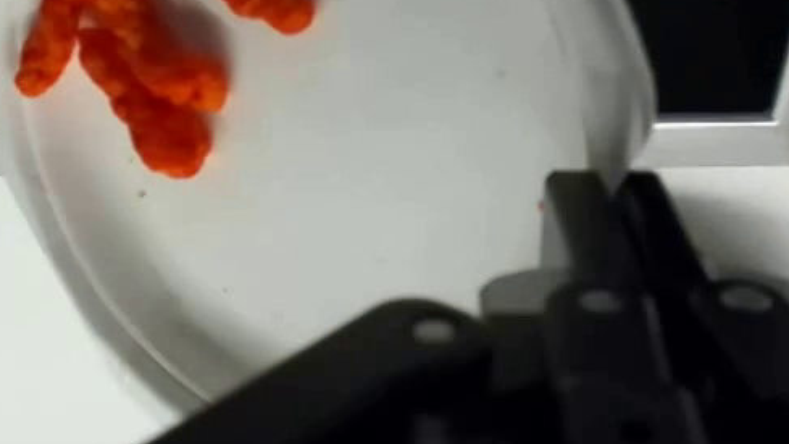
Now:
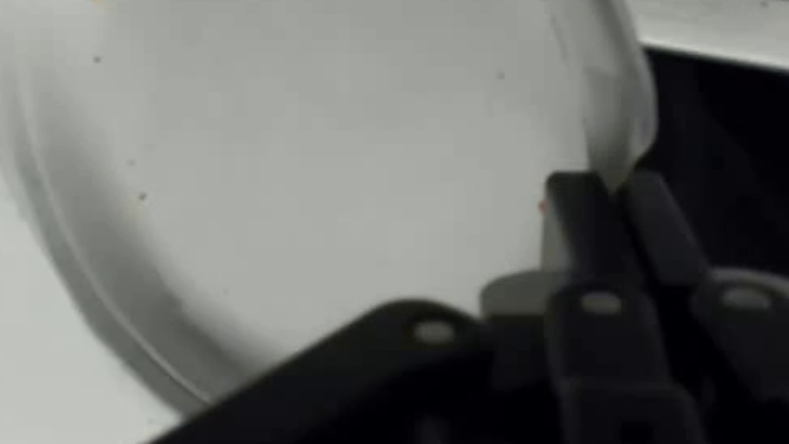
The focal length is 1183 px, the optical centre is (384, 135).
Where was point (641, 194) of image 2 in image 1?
on the gripper
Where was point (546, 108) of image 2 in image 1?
moved
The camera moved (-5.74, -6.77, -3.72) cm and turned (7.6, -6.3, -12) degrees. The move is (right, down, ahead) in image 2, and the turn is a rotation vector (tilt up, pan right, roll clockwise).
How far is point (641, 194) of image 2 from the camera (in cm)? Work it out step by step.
Same point in image 1: it moves with the camera, so can't triangulate
Depth: about 16.0 cm
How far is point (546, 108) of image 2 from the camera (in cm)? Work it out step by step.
Same point in image 1: it moved, so can't triangulate
Depth: about 18.8 cm
